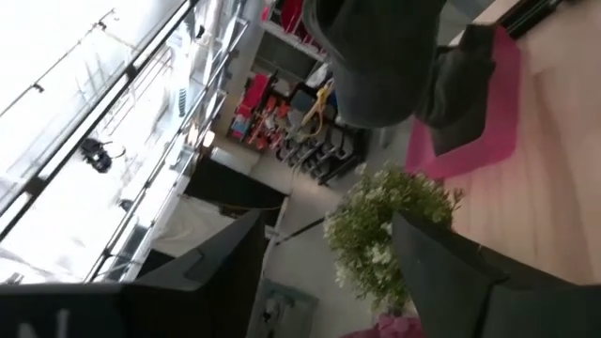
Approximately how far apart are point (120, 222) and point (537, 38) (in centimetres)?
487.0

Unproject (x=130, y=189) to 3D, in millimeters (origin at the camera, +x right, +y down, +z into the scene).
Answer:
(-2603, 261, 4550)

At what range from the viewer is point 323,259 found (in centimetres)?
310.1

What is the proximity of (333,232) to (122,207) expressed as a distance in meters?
4.871

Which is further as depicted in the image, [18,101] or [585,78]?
[18,101]

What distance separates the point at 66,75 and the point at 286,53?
3.316m

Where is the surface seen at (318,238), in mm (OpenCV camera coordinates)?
(181, 766, 3473)

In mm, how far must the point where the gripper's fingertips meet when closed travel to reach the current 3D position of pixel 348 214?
270

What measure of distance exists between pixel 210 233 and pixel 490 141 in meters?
5.116

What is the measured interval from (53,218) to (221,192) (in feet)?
8.050

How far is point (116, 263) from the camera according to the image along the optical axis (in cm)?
409.6

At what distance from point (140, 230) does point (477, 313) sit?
525.3 cm

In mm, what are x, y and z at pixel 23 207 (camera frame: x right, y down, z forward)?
(-2528, 318, 2716)

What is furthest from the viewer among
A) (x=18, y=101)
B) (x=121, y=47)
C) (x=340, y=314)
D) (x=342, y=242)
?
(x=121, y=47)

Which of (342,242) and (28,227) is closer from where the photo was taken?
(342,242)

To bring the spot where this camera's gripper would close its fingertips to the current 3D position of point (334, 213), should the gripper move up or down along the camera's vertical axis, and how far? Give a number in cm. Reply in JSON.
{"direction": "down", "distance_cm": 3.6}

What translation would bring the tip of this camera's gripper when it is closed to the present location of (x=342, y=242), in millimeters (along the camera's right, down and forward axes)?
(39, 69, 270)

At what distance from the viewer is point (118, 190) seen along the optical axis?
4.352 m

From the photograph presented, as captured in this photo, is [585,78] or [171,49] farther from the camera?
[171,49]

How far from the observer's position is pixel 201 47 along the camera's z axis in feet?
16.025

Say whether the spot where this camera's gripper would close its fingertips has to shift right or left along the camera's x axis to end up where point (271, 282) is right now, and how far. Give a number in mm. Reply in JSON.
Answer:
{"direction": "left", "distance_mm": 290}

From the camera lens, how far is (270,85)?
10.318 ft

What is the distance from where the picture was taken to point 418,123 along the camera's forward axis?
2.123 ft

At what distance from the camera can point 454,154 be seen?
473 millimetres

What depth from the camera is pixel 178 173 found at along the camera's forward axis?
527.9 cm

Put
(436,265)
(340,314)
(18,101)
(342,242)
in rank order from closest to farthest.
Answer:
1. (436,265)
2. (342,242)
3. (340,314)
4. (18,101)

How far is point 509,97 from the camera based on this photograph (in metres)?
0.463
